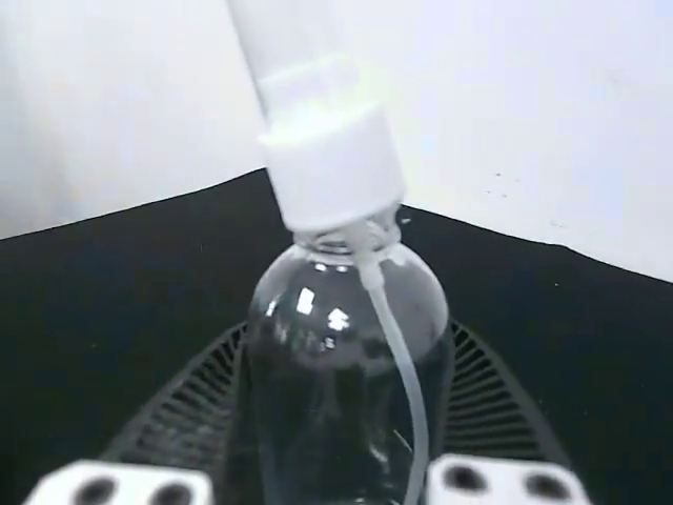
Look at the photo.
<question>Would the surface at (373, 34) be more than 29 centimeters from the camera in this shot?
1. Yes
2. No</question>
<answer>1.</answer>
